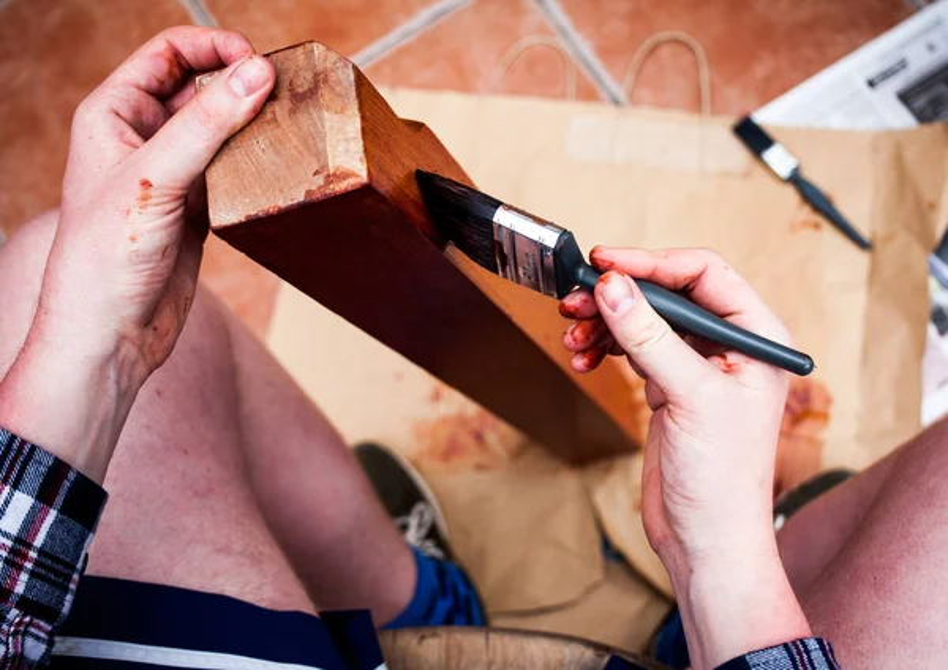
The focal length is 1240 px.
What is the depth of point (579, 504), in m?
1.12
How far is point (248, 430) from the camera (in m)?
0.89
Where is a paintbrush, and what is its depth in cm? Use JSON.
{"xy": [566, 266], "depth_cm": 64.3}
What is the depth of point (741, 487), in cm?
66.8
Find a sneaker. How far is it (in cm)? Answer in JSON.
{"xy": [406, 500], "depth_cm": 114.2}
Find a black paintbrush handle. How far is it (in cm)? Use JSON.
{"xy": [710, 326], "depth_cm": 66.9}
